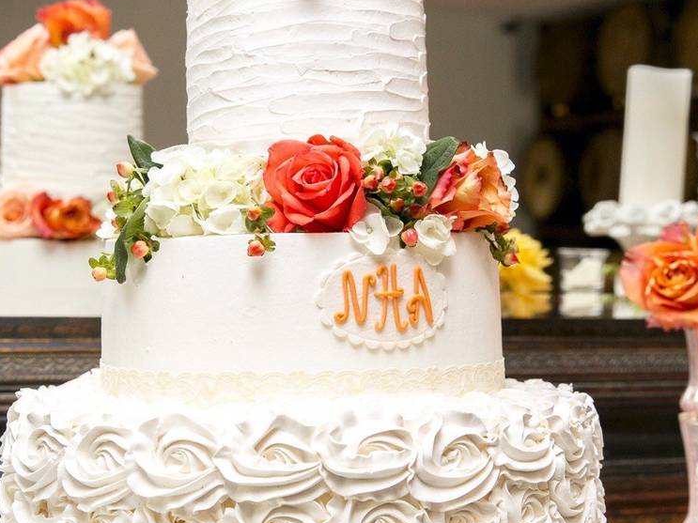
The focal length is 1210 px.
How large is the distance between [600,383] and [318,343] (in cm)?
196

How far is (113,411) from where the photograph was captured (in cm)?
148

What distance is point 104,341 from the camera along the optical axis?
1.64 m

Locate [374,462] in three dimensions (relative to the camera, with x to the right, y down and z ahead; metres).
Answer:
(0.03, 0.22, 1.34)

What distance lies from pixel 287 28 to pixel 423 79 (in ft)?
0.71

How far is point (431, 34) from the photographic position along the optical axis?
5137 mm

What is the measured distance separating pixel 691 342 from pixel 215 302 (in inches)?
42.4

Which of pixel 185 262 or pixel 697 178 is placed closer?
pixel 185 262

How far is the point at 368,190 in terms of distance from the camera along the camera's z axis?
4.79ft

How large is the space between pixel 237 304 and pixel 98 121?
1640 millimetres

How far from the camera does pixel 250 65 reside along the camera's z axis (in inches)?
62.2

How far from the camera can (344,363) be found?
4.82 ft

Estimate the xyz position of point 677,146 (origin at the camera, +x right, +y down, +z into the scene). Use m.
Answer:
(1.01, -0.35, 3.74)

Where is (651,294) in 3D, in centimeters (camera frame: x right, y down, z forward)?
(53, 6, 213)

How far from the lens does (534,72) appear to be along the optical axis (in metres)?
5.50

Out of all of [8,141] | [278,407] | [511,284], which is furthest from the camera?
[511,284]

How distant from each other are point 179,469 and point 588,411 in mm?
580

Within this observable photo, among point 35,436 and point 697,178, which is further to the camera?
point 697,178

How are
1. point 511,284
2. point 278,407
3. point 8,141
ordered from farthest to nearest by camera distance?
point 511,284, point 8,141, point 278,407

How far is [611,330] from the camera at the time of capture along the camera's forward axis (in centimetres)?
328

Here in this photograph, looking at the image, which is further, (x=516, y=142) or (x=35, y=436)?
(x=516, y=142)

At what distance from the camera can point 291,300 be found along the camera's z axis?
1.46 metres

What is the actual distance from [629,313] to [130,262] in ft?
7.43
